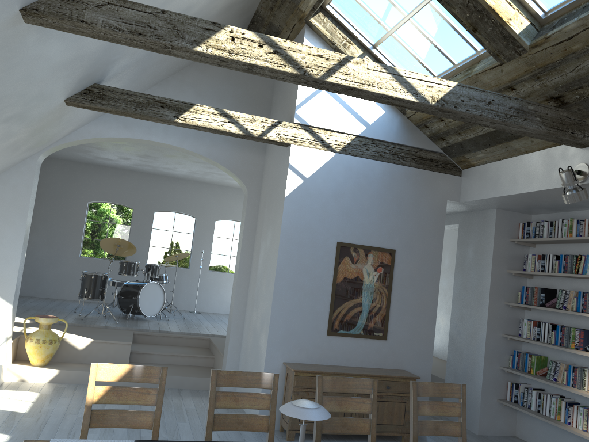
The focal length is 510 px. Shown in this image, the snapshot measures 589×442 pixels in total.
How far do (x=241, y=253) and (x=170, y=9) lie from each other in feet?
10.5

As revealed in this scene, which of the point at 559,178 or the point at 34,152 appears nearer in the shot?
the point at 559,178

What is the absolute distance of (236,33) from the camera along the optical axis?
3524mm

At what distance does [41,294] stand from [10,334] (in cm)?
504

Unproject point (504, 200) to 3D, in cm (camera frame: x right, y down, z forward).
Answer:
(238, -23, 578)

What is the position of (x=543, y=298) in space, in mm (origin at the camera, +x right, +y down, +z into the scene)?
(2899, 908, 5945)

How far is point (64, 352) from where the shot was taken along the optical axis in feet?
22.0

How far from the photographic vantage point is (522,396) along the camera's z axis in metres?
6.03

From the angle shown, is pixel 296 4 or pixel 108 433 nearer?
pixel 108 433

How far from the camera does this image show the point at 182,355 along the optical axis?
737 cm

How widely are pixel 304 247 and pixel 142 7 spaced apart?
306 cm

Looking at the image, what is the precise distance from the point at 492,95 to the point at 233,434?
4.00 metres

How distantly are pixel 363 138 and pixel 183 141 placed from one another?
2334mm

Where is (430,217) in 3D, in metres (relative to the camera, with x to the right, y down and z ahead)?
(1.63, -0.04, 6.13)

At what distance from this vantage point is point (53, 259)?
10.8 meters

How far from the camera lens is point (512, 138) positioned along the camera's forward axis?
521 cm

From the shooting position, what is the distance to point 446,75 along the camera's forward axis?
5.39 m

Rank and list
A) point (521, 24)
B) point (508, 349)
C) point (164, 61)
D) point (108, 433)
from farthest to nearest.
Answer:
1. point (508, 349)
2. point (164, 61)
3. point (108, 433)
4. point (521, 24)

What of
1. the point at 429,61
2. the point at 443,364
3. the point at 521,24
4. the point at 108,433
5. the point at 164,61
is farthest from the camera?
the point at 443,364

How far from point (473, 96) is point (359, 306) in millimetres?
2700

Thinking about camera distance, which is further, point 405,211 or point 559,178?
point 405,211

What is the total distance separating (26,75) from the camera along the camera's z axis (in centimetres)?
402

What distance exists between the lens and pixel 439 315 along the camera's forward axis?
9.12 m
